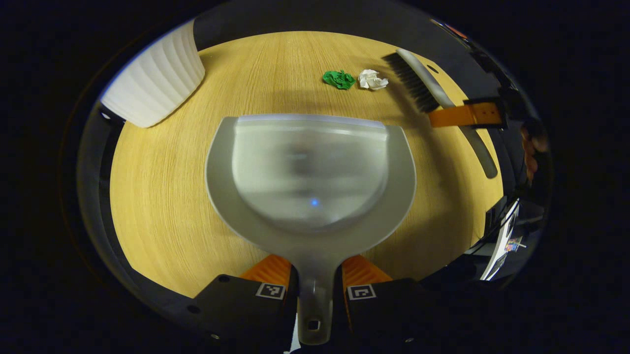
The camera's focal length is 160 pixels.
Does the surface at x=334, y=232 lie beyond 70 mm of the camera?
yes
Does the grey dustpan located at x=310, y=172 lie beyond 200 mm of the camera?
no
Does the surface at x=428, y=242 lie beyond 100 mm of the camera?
yes
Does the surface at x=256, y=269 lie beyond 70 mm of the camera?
yes
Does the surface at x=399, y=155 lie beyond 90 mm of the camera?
yes
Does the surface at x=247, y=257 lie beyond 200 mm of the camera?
no
